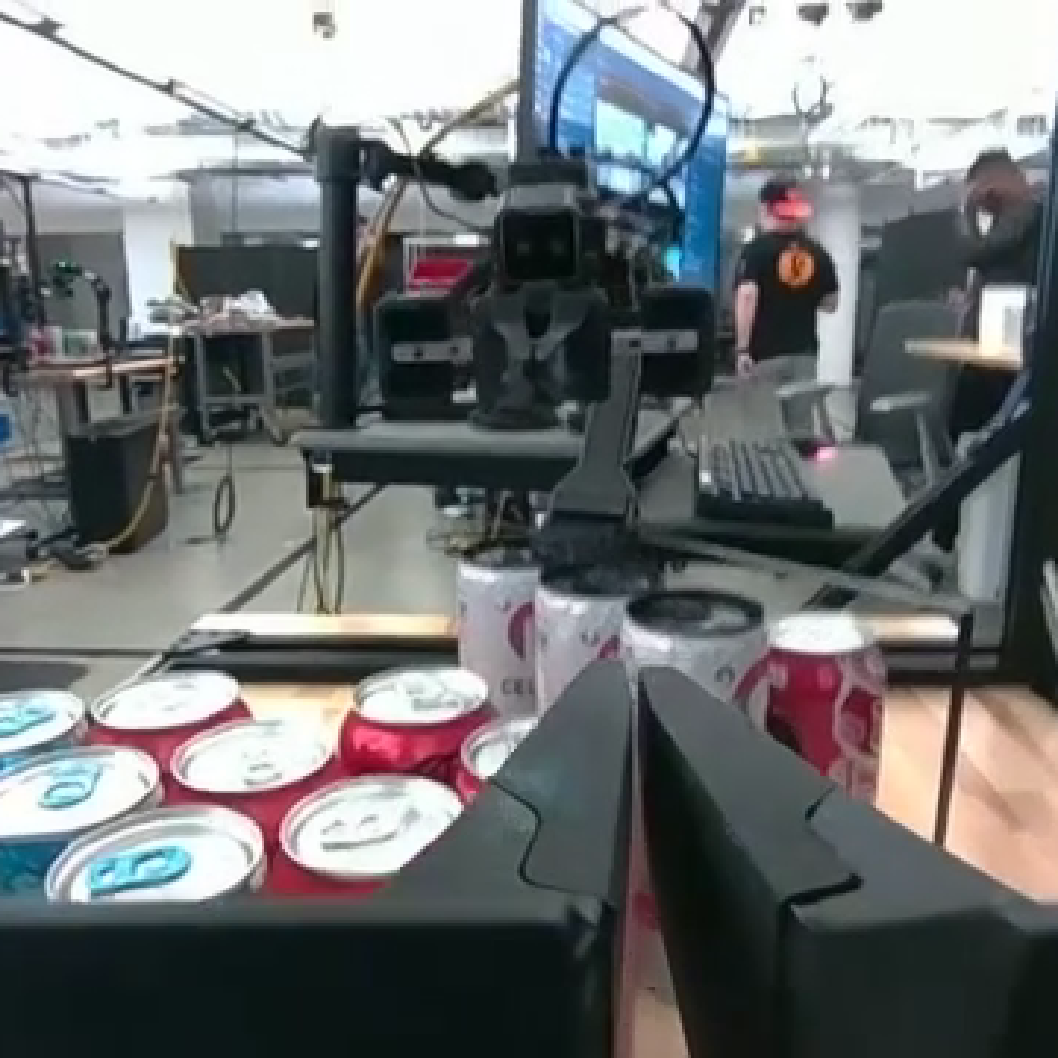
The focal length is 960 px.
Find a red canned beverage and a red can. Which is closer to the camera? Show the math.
Red canned beverage: pixel (409, 721), depth ≈ 34.5 cm
Red can: pixel (821, 718), depth ≈ 41.5 cm
Depths: 34.5 < 41.5
Closer to the camera: red canned beverage
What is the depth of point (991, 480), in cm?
82.6
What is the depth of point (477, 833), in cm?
6.6
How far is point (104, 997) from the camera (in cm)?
3.5
